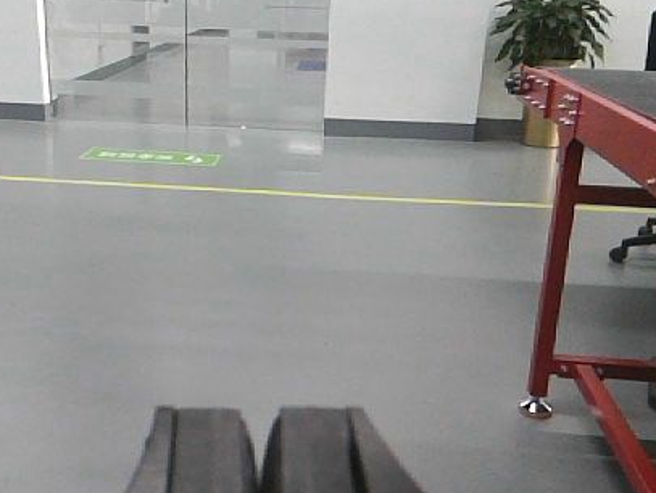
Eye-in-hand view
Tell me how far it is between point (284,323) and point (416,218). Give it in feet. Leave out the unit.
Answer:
4.1
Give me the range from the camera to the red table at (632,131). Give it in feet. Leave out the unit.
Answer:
4.7
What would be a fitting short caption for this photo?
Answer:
Gripper's view across an indoor workspace
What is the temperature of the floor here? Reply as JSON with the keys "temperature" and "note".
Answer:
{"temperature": null, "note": "The floor's temperature can't be told from a photo."}
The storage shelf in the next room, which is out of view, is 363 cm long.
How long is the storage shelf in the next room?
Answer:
The storage shelf in the next room is 363 cm long.
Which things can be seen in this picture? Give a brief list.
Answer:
Gripper fingers, red metal frame, potted plant, glass panels, white walls, yellow line, green floor sign, chair caster
